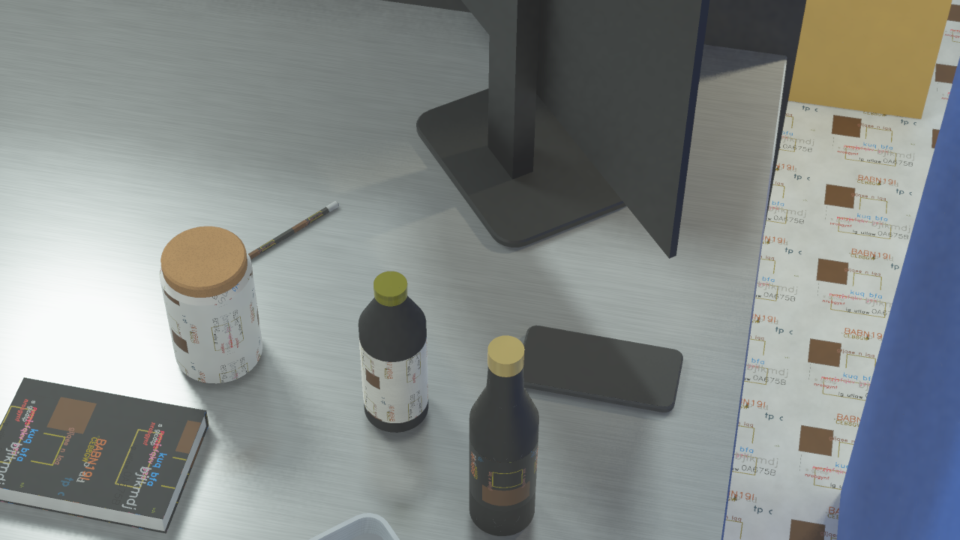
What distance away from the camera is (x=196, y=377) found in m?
1.735

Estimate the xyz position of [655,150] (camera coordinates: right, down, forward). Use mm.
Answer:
(159, -108, 1633)

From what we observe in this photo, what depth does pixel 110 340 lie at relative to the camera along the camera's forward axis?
5.832ft

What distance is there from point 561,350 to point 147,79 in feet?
1.965

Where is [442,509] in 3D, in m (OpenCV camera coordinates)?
(-0.035, 0.218, 1.649)

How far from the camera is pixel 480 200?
1.891 meters

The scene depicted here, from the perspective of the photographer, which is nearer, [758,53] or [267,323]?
[267,323]

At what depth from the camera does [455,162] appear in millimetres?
1928

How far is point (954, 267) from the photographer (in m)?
1.804

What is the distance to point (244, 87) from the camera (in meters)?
2.017

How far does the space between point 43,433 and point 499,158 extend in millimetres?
561

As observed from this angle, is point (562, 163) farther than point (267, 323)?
Yes

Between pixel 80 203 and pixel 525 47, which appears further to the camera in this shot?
pixel 80 203

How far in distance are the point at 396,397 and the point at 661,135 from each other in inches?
13.43

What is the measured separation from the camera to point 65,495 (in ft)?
5.342

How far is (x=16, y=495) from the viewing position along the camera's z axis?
1.640 meters

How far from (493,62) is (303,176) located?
0.805ft
